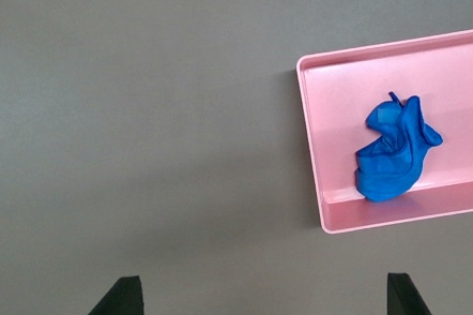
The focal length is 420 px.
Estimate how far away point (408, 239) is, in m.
0.660
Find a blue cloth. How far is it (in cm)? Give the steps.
Pixel: (391, 162)
Opposite edges: (363, 194), (420, 106)
Span in the image = sqrt((420 - 363)^2 + (194 - 106)^2) = 105 px
Physical span ≈ 15.7 cm
Depth = focal length * physical span / span in the image = 420 * 15.7 / 105 = 62.8 cm
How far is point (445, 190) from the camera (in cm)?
63.2
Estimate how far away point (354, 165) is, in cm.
64.6
